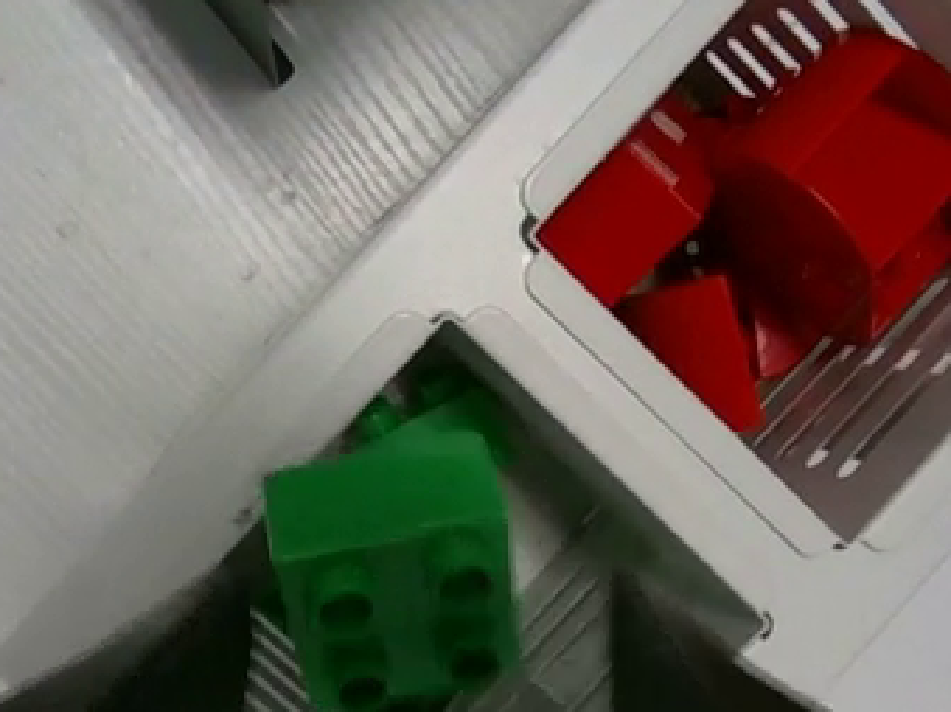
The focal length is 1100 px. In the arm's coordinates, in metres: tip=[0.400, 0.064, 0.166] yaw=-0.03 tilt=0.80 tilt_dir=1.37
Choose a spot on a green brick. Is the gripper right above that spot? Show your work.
Green brick: pixel (391, 536)
Where the gripper would land: (428, 592)
Error right in the image ≈ -0.005 m
Error up in the image ≈ 0.009 m
Image right, in the arm's axes = (cos(yaw), sin(yaw)) = (cos(-0.03), sin(-0.03)) = (1.000, -0.030)
Image up, in the arm's axes = (-sin(yaw), cos(yaw)) = (0.030, 1.000)
Move = error right · image right + error up · image up = -0.005 · (1.000, -0.030) + 0.009 · (0.030, 1.000) = (-0.005, 0.009) m
Goal = tip + move = (0.400, 0.064) + (-0.005, 0.009) = (0.395, 0.073) m
Distance to move = √((-0.005)² + 0.009²) = 0.010 m
Lined up (within 0.02 m)? 0.010 < 0.02, so yes
